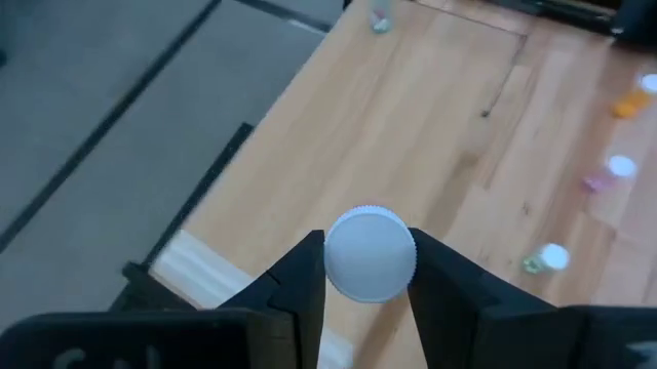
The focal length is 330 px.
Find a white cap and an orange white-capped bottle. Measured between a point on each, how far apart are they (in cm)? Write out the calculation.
White cap: at (371, 252), depth ≈ 9.4 cm
Orange white-capped bottle: at (634, 101), depth ≈ 43.3 cm
Offset across the image ≈ 40.9 cm
Depth offset = 43.3 − 9.4 = 33.9 cm
Distance = √(offset across the image² + depth offset²) = √(40.9² + 33.9²) = 53.1 cm
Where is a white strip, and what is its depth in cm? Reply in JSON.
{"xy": [190, 268], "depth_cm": 30.7}
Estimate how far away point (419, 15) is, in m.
0.380
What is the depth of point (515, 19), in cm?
54.2
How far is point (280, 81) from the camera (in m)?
1.612
